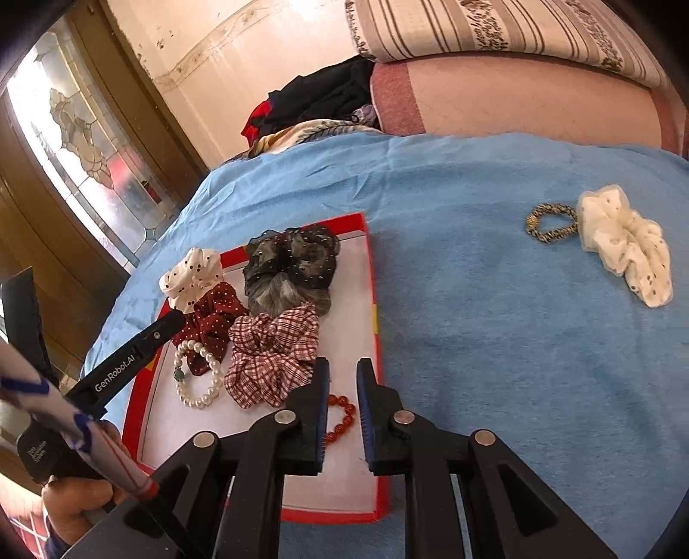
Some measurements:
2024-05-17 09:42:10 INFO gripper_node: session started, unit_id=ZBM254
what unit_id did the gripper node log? The logged unit_id is ZBM254.
For my depth test, please say which of the point at (134, 314) and the blanket @ (495, 323) is the farther object. point at (134, 314)
The point at (224, 92) to the blanket @ (495, 323), how far? (in cm) No need to be exact. 118
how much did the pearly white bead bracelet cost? Can't tell, since nothing in the photo shows a price for the bracelet.
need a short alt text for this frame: A gripper reaches over a red-edged tray of scrunchies and beaded bracelets on a blue bed cover.
In three-dimensional space, how far apart are the point at (388, 384) and the point at (134, 314)? (in cm) No need to be exact. 46
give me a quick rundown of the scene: A shallow tray with a red rim sits on a blue cloth, holding several scrunchies and beaded bracelets, with black gripper jaws in front. Another pale scrunchie and a gold-and-dark hair tie or bracelet lie on the cloth to the right. Behind are folded bedding, a pile of dark cloth and a decorative glass panel in a wooden frame.
Is the point at (131, 391) or is the point at (514, 127) the farther one from the camera? point at (514, 127)
